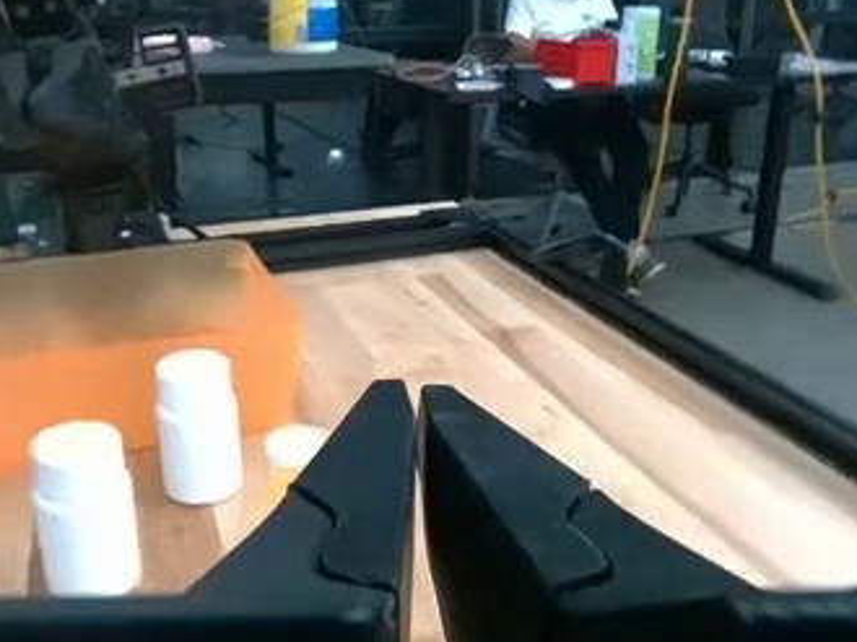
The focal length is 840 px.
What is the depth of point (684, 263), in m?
3.172
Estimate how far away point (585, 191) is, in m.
3.149
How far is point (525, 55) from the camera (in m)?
2.764
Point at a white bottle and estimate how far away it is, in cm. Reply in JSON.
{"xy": [84, 484], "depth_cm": 34.2}
